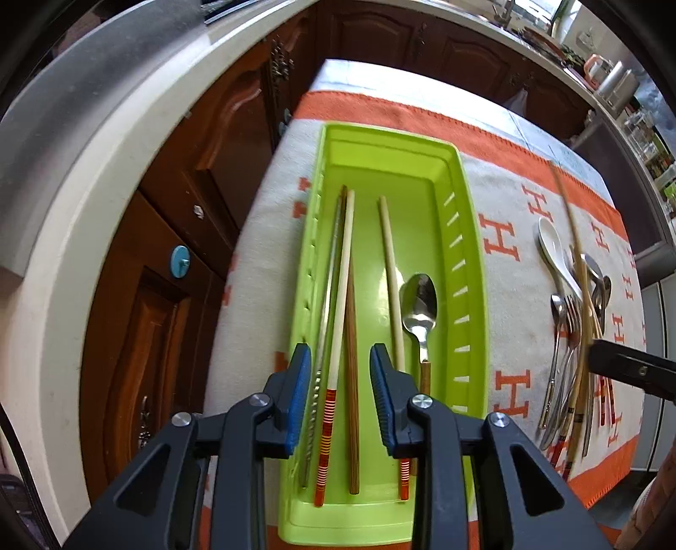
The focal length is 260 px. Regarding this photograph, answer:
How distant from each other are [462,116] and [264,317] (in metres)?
0.37

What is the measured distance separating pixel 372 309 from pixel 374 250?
0.05 m

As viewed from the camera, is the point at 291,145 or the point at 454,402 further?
the point at 291,145

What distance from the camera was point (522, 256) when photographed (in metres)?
0.21

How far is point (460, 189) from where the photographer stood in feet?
0.60

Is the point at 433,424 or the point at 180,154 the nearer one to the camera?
the point at 433,424

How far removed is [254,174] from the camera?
44.6 centimetres

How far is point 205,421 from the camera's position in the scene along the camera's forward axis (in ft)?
0.24

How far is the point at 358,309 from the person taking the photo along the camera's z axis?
18.5 cm

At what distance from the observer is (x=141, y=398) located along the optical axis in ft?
0.63

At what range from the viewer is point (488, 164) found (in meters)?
0.25

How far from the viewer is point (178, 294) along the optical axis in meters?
0.27

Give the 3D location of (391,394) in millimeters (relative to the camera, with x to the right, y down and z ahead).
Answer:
(19, 37, 83)

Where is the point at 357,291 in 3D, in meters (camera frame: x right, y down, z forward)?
(0.015, 0.003, 0.188)

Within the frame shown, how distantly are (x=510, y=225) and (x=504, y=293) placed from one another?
0.267 feet

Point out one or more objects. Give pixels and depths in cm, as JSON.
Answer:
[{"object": "red-banded chopstick", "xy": [338, 322], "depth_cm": 17.5}, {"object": "brown chopstick", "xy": [352, 339], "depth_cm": 17.4}, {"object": "green tray", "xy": [465, 212], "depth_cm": 17.4}]

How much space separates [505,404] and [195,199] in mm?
386

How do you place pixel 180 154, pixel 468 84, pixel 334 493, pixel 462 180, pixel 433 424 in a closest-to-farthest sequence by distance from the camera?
pixel 433 424, pixel 334 493, pixel 462 180, pixel 180 154, pixel 468 84
